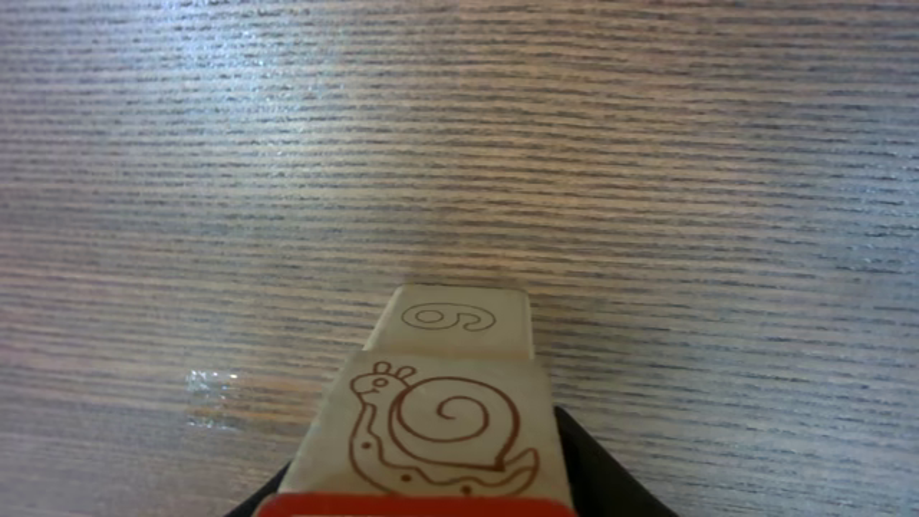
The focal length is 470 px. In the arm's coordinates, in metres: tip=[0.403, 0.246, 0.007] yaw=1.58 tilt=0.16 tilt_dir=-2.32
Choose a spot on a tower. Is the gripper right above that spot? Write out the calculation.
Tower: at (441, 417)
Spot straight below the gripper: (464, 374)
Gap right in the image ~ 0.001 m
Gap up in the image ~ 0.022 m (measured in the arm's xy plane; from this camera angle, the point appears below the landing spot)
Image right, in the arm's axes = (cos(yaw), sin(yaw)) = (cos(1.58), sin(1.58)) = (-0.009, 1.000)
Image up, in the arm's axes = (-sin(yaw), cos(yaw)) = (-1.000, -0.009)
Move = gap right * image right + gap up * image up = 0.001 * (-0.009, 1.000) + 0.022 * (-1.000, -0.009) = (-0.022, 0.001) m
Target = tip + move = (0.403, 0.246) + (-0.022, 0.001) = (0.381, 0.247) m
Distance to move = sqrt((-0.022)**2 + 0.001**2) = 0.022 m
Lined up (within 0.02 m)? 0.022 >= 0.02, so no
